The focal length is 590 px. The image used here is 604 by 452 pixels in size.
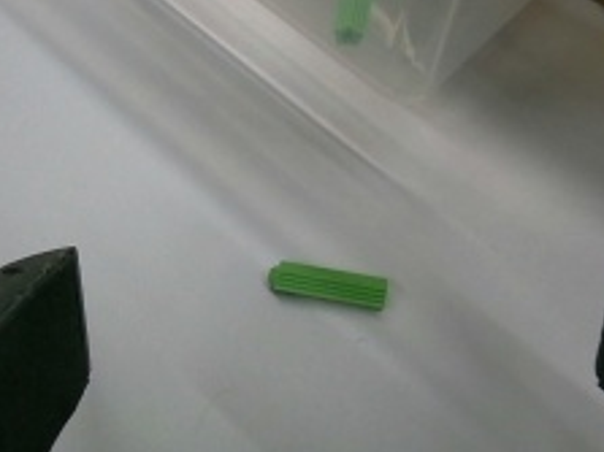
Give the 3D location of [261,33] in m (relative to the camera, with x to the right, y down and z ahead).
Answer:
(-0.011, -0.051, 0.158)

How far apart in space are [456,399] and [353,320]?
26mm

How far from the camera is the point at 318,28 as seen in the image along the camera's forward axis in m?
0.158

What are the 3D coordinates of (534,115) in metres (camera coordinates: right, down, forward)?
(0.057, -0.027, 0.147)

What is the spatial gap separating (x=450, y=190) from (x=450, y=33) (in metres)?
0.045

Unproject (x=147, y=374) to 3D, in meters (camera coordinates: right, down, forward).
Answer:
(-0.032, 0.031, 0.121)

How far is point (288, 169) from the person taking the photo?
0.461ft

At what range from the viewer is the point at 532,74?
0.499ft

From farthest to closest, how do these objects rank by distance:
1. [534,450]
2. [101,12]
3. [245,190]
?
[101,12], [245,190], [534,450]

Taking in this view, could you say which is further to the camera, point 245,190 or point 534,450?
point 245,190

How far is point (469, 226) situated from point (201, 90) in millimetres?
74

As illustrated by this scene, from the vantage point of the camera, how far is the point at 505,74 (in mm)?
152

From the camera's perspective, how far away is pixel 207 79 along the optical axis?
5.96 inches

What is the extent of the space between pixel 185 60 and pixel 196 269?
5.8 cm

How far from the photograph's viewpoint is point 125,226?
135 mm

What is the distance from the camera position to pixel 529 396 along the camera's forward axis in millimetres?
119

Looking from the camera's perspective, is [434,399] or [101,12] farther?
[101,12]

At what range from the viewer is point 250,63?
15.4 centimetres

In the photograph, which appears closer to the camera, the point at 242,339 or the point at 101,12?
the point at 242,339

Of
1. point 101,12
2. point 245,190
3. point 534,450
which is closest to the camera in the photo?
point 534,450

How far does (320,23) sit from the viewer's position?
6.27 inches

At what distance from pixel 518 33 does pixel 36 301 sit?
138 mm

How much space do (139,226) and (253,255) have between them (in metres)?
0.027
